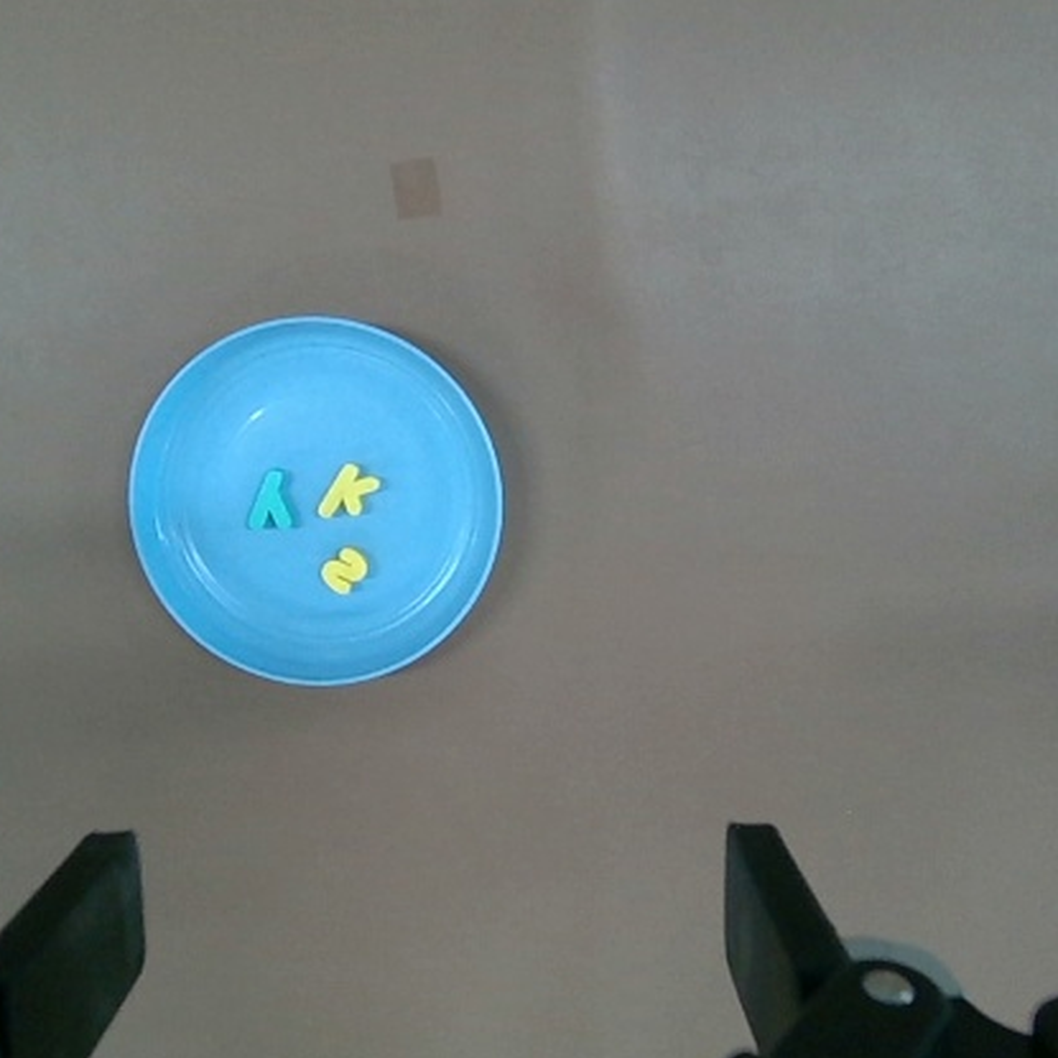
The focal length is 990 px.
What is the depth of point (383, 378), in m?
0.53
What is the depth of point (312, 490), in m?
0.54
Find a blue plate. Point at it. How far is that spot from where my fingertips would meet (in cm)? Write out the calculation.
Where the fingertips would meet: pixel (438, 846), depth ≈ 16.4 cm
Blue plate: pixel (314, 600), depth ≈ 54.7 cm
Forward = object depth − fingertip depth = 54.7 − 16.4 = 38.3 cm
Right of the fingertips ≈ -9.2 cm
Down from the fingertips ≈ 0.8 cm
Total distance = √(forward² + right² + down²) = √(38.3² + (-9.2)² + 0.8²) = 39.4 cm
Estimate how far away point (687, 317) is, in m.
0.54
